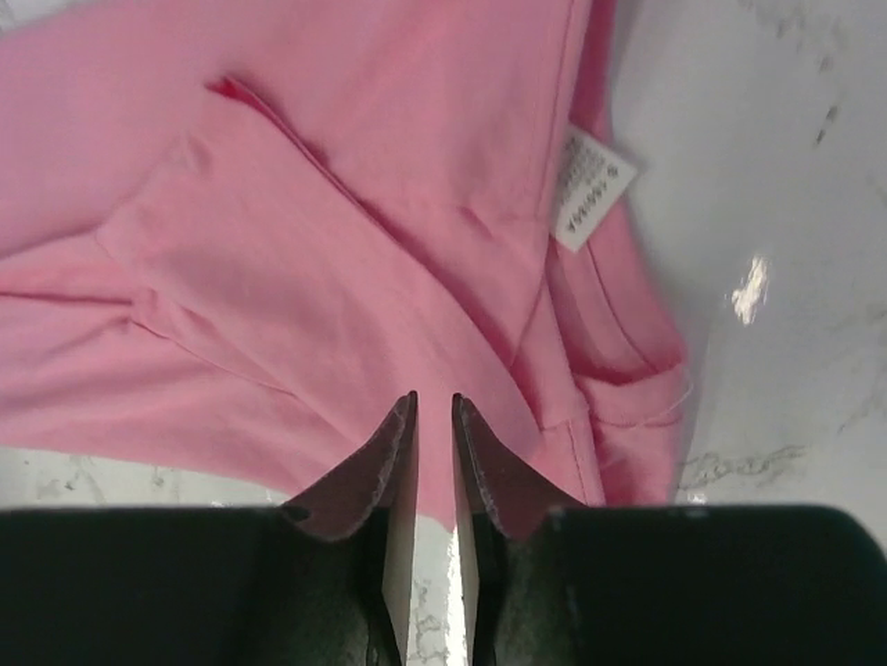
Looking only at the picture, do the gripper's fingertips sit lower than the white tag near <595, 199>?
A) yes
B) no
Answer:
A
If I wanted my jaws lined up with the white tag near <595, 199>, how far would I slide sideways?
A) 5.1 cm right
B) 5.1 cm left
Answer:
A
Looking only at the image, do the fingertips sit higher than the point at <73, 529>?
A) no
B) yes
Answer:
B
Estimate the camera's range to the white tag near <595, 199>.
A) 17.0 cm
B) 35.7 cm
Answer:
A
